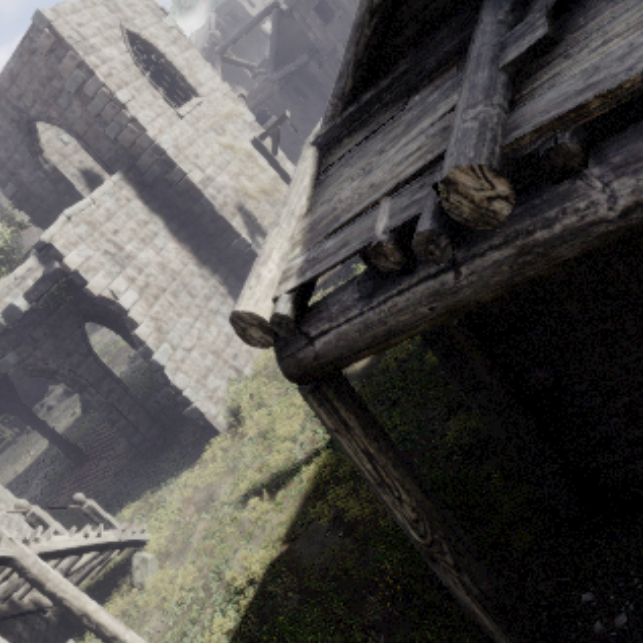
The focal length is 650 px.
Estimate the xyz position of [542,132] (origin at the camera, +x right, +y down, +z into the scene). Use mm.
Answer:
(1170, -1017, 3752)

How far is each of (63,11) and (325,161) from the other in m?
15.9

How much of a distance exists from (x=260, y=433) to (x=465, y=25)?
12.6 metres

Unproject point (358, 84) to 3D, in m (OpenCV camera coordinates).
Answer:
(0.30, -2.18, 6.16)

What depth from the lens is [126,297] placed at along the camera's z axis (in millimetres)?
16718

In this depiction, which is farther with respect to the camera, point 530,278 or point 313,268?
point 313,268

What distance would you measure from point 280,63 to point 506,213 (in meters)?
33.8

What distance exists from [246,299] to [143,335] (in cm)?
1192

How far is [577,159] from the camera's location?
3.68 metres

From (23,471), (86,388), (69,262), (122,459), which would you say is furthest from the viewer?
(23,471)

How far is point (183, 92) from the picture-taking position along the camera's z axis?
22.0m

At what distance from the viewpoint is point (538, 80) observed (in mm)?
4243

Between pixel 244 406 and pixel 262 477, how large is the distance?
3026mm

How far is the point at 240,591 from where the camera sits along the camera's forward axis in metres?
11.4

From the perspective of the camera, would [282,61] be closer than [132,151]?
No

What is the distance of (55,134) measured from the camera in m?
23.9

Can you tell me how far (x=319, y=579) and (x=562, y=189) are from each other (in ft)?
26.1

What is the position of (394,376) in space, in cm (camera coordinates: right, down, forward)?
(148, 119, 1418)

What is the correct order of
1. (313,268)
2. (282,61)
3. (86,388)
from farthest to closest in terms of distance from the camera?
1. (282,61)
2. (86,388)
3. (313,268)

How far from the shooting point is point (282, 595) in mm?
10528

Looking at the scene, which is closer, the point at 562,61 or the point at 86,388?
the point at 562,61

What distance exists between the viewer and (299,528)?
11909mm

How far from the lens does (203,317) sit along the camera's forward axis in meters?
18.9
